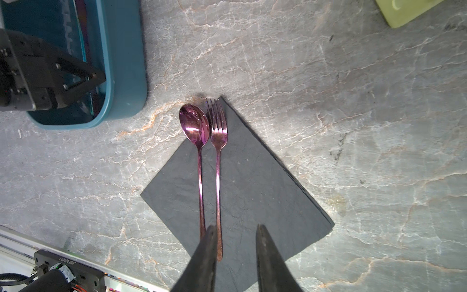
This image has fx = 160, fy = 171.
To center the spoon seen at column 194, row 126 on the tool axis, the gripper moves 4.8 cm to the left and 1.1 cm up.
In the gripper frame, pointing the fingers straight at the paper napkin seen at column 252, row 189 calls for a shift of 2.3 cm to the right and 5.9 cm down.
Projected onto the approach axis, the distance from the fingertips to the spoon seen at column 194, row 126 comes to 12.5 cm.
